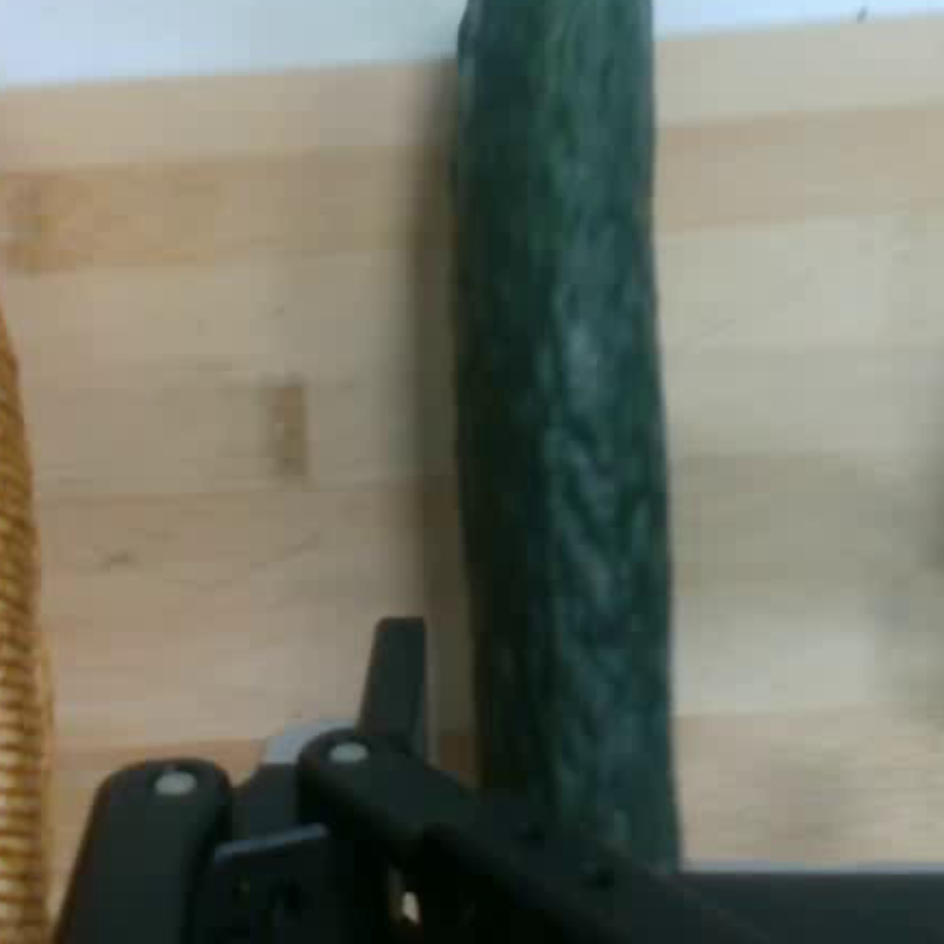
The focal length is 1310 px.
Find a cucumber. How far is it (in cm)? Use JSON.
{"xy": [558, 378], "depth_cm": 22.3}
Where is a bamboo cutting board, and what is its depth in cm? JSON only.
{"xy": [914, 215], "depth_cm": 26.5}
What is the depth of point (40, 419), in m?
0.265
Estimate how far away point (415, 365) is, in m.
0.263
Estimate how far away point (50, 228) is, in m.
0.276
